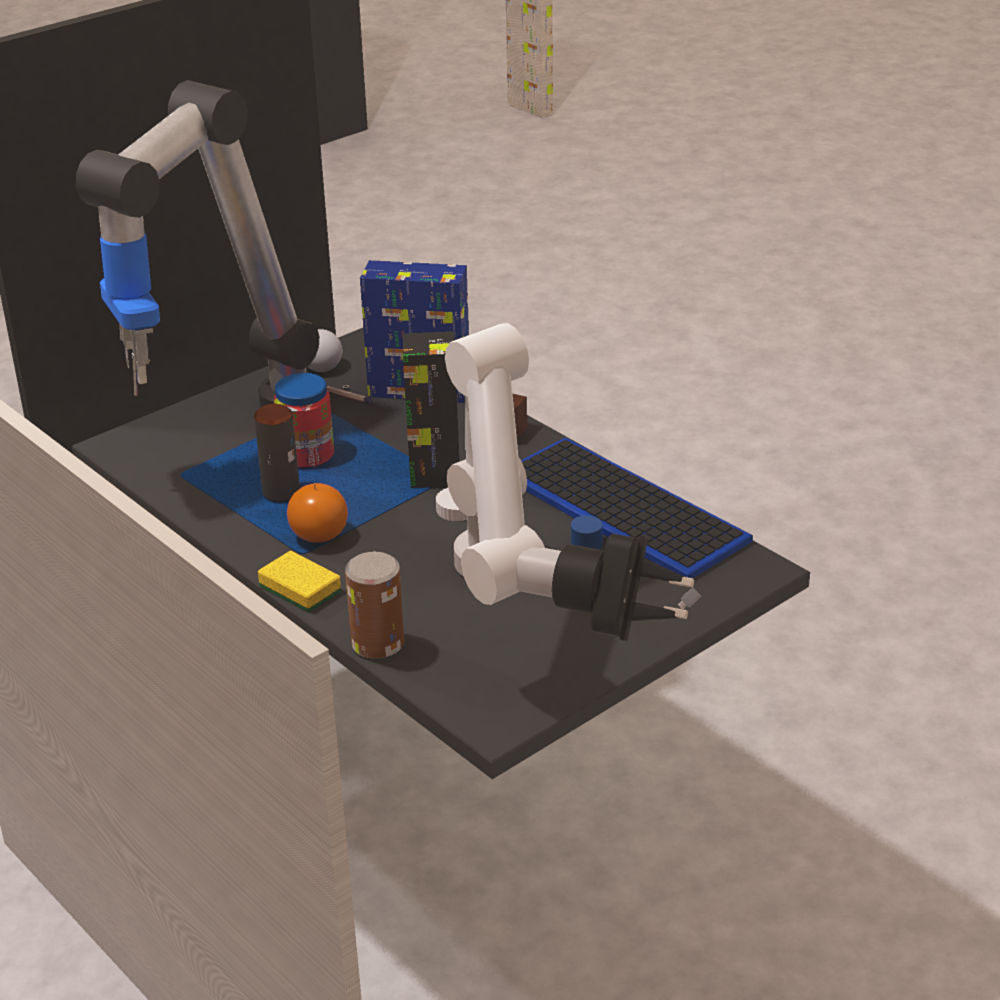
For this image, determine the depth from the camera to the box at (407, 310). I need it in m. approx. 2.67 m
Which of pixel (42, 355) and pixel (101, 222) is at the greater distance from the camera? pixel (42, 355)
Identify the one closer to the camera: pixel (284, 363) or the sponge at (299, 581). the sponge at (299, 581)
